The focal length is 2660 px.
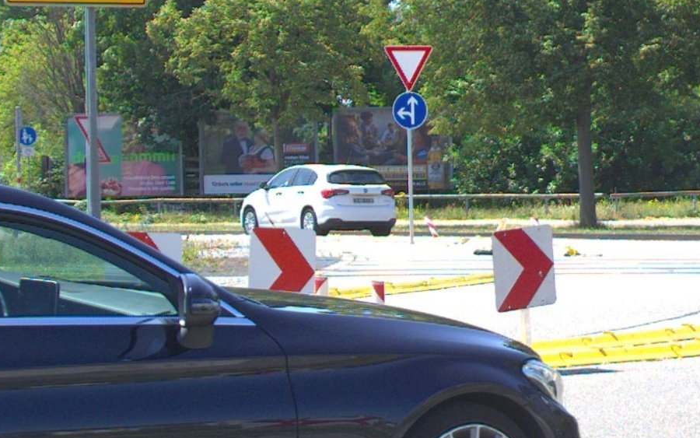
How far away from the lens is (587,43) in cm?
5878

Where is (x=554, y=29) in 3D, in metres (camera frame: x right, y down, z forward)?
(4.53, -4.18, 59.04)

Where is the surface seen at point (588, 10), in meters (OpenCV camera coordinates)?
(5.32, -4.63, 59.41)

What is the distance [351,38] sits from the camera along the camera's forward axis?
66.3 metres

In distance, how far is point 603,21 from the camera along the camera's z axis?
2341 inches

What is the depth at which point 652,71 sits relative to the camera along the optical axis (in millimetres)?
59167

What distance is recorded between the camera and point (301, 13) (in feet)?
218

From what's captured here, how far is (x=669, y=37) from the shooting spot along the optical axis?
5892 cm

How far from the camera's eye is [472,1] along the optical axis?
62.0 metres

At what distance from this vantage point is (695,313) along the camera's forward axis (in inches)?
845

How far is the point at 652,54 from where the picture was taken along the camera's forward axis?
5948 cm

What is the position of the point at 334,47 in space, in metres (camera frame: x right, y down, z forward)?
(-0.38, -4.34, 67.67)

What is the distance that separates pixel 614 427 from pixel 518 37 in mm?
48030
